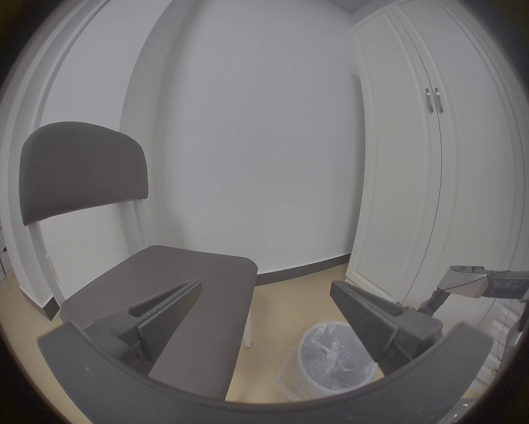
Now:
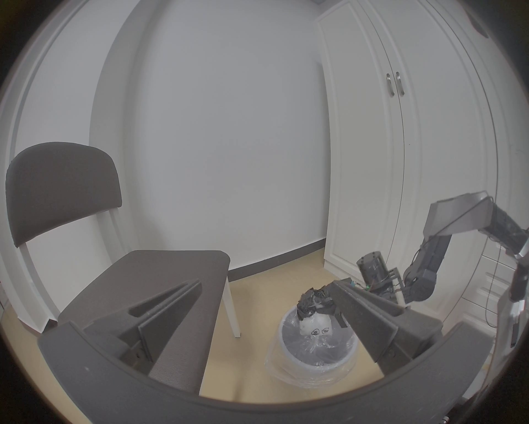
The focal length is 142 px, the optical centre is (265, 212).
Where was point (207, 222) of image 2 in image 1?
[231, 225]
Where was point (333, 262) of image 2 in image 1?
[355, 280]
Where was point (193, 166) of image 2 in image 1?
[224, 167]
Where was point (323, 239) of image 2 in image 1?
[347, 255]
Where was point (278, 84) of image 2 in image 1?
[314, 92]
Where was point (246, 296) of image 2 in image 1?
[261, 305]
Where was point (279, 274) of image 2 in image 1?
[297, 286]
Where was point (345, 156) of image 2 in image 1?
[380, 171]
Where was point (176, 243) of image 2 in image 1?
[197, 242]
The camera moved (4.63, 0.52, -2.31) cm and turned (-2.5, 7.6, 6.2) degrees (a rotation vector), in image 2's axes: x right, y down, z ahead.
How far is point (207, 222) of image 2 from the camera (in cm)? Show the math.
In image 1: (231, 225)
Lens distortion: small
Without the rotation = (231, 225) rotated by (2.5, -7.6, -6.2) degrees = (212, 224)
Parallax in x = 212 - 207 = 5 px, too small to triangulate
Estimated depth ≈ 71.8 cm
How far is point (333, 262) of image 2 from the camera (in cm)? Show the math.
In image 1: (355, 280)
Lens distortion: too large to triangulate
Estimated depth ≈ 83.3 cm
